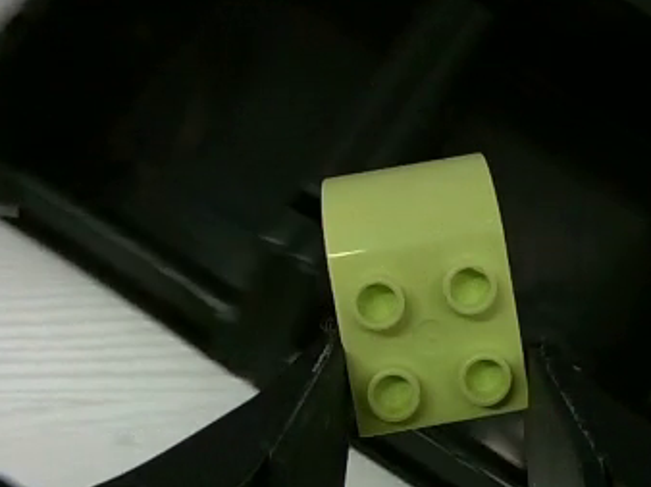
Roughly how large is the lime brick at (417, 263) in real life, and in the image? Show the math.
Actual size ≈ 4.7 cm
Edge pixels: (401, 165), (445, 422)
Size in the image = √((445 - 401)² + (422 - 165)²) = 261 px
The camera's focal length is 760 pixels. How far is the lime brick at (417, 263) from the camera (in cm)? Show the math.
Depth = focal length × actual size / size in the image = 760 × 4.7 / 261 = 13.7 cm
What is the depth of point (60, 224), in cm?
26.1
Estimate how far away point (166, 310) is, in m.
0.26
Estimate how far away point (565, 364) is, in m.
0.13
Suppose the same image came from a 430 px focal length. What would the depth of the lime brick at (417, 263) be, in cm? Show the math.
Depth = focal length × actual size / size in the image = 430 × 4.7 / 261 = 7.7 cm
